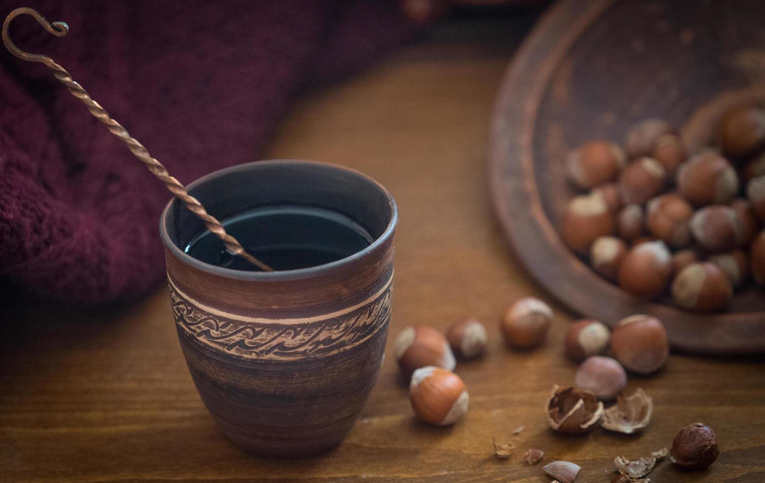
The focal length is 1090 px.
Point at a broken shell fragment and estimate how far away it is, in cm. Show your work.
Pixel: (573, 410)
Opposite edges: (546, 407), (602, 413)
Span in the image = √((602 − 546)² + (413 − 407)²) = 56 px
True span ≈ 1.9 cm
Distance = focal length × true span / span in the image = 1090 × 1.9 / 56 = 37.0 cm
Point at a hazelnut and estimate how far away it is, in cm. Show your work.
Pixel: (586, 221)
Opposite edges: (571, 248), (601, 195)
Span in the image = √((601 − 571)² + (248 − 195)²) = 61 px
True span ≈ 2.5 cm
Distance = focal length × true span / span in the image = 1090 × 2.5 / 61 = 44.7 cm
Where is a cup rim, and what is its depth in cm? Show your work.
Pixel: (276, 274)
Opposite edges: (161, 237), (398, 217)
Span in the image = √((398 − 161)² + (237 − 217)²) = 238 px
True span ≈ 6.7 cm
Distance = focal length × true span / span in the image = 1090 × 6.7 / 238 = 30.7 cm
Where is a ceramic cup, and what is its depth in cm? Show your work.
Pixel: (286, 316)
Opposite edges: (281, 456), (284, 160)
Span in the image = √((284 − 281)² + (456 − 160)²) = 296 px
True span ≈ 8.7 cm
Distance = focal length × true span / span in the image = 1090 × 8.7 / 296 = 32.0 cm
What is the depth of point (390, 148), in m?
0.53
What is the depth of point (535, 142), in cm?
47.2
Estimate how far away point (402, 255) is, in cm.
46.1
